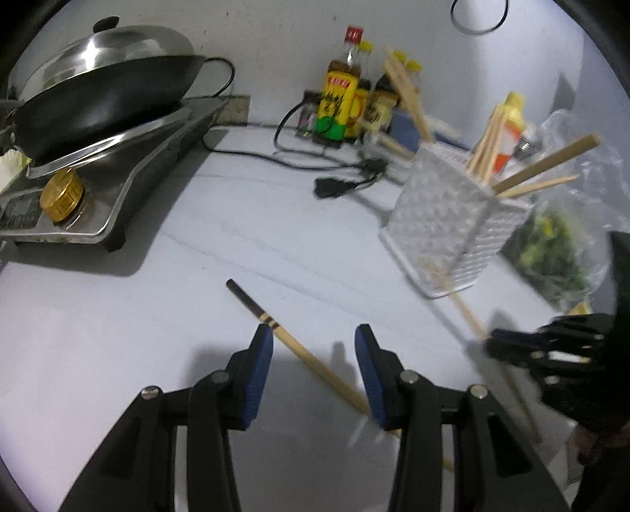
Quick one: depth of the spot at pixel column 423, row 242? Answer in metres.
Answer:
0.200 meters
Quick one: depth of the spot at pixel column 392, row 72? Answer in metres.
Answer:
0.146 meters
Quick one: depth of the spot at pixel column 491, row 182? Answer in metres.
Answer:
0.196 meters
Quick one: depth of the spot at pixel column 321, row 301? Answer in metres.
Answer:
0.189 meters
Quick one: depth of the spot at pixel column 371, row 92? Answer in metres.
Answer:
0.414 meters
Quick one: depth of the spot at pixel column 212, row 298? Answer in metres.
Answer:
0.172 meters
